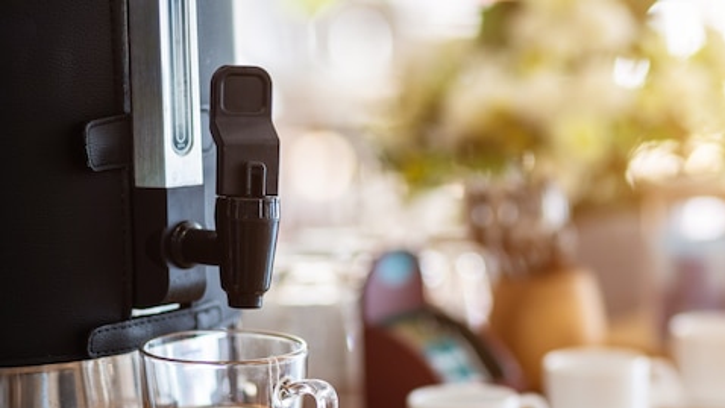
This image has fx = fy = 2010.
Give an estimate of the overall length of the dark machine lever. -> 5 inches.
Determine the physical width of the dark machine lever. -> 1 inch.
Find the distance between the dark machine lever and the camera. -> 39 inches.
